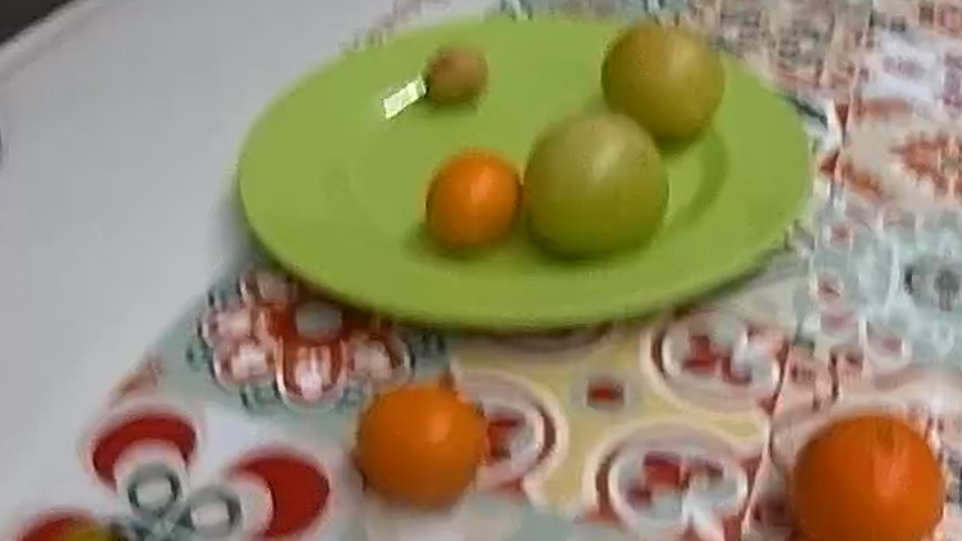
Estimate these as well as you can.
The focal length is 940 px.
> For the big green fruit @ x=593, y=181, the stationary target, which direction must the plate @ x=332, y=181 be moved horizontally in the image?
right
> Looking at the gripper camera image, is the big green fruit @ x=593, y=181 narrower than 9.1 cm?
Yes
